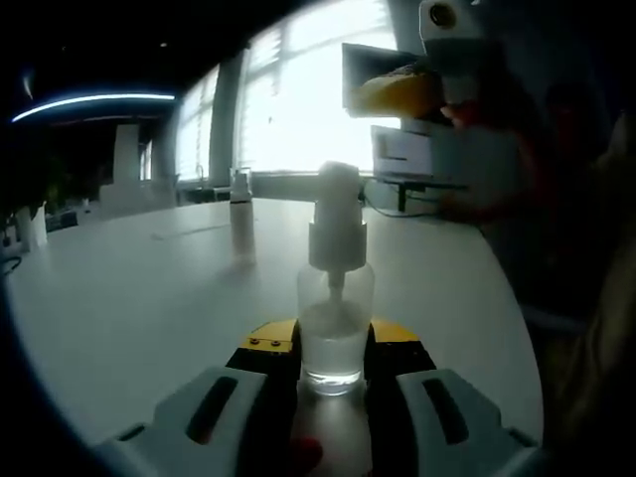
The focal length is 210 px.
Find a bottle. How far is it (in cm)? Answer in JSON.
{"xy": [336, 280], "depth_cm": 7.3}
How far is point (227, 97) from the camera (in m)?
2.058
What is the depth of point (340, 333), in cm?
7.6
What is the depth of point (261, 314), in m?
0.158
